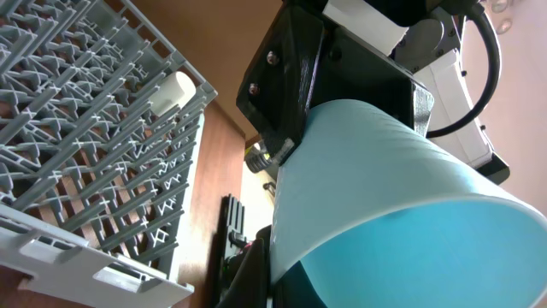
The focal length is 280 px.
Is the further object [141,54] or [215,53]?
[215,53]

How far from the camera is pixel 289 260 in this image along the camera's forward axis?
0.068 meters

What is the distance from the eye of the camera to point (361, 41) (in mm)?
159

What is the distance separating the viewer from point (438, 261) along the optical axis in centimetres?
10.8

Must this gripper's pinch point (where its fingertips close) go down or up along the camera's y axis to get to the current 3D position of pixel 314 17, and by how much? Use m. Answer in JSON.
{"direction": "up", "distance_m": 0.103}

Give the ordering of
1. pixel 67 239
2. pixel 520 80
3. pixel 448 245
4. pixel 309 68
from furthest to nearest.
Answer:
pixel 520 80
pixel 67 239
pixel 309 68
pixel 448 245

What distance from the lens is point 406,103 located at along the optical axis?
160 millimetres

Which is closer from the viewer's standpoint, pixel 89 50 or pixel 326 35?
pixel 326 35

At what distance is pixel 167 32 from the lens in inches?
28.53

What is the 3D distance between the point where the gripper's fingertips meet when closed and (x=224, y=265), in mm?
481

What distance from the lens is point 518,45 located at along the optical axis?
231.9 centimetres

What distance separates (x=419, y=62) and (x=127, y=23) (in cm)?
57.7

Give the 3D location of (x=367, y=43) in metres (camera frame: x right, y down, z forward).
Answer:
(0.055, -0.065, 0.162)

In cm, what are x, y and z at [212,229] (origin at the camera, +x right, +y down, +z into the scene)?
(-13.0, 15.8, 58.5)

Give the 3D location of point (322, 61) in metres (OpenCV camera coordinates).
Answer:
(0.028, -0.054, 0.161)

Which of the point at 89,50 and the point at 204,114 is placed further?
the point at 204,114

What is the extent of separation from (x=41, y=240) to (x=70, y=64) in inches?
12.64

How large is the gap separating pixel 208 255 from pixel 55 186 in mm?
284

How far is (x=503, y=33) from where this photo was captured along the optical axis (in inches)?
92.56

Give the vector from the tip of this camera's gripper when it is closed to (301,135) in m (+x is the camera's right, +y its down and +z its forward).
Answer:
(0.013, -0.042, 0.026)

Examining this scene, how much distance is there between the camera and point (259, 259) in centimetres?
7.6

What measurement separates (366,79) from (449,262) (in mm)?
105

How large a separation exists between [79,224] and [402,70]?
0.364 m

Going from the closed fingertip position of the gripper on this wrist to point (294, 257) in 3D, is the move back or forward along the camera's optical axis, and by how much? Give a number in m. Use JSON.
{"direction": "back", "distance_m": 0.028}

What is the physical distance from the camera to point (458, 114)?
30.0 centimetres

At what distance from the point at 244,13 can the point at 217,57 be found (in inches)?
5.66

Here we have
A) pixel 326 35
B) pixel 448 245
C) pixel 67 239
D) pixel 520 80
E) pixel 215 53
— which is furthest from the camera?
pixel 520 80
